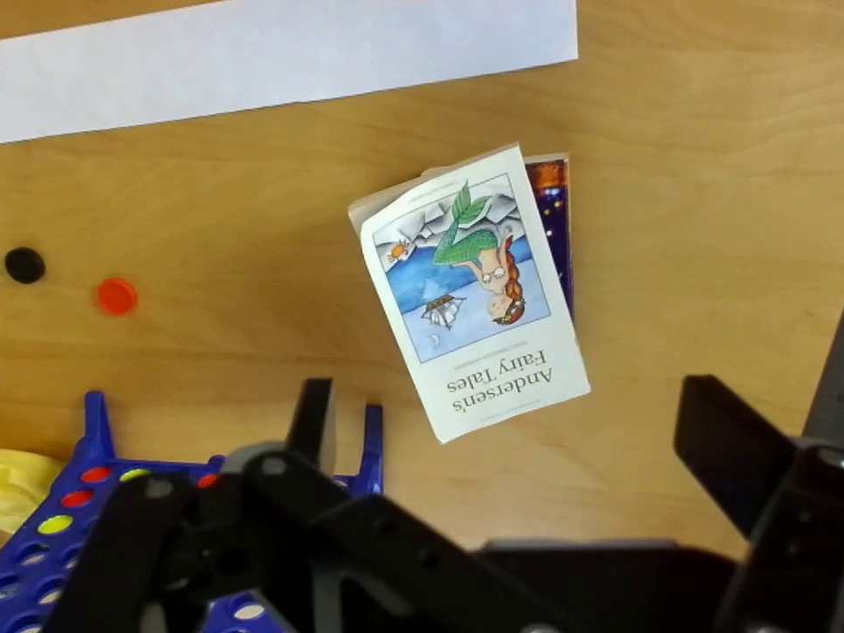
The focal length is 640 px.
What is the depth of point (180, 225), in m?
0.535
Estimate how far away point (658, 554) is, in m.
0.095
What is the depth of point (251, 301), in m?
0.556
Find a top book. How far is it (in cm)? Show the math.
Pixel: (473, 294)
Edge pixels: (390, 325), (555, 267)
Span in the image = √((555 - 390)² + (325 - 267)²) = 175 px
Actual span ≈ 12.6 cm
Depth = focal length × actual span / span in the image = 640 × 12.6 / 175 = 46.1 cm
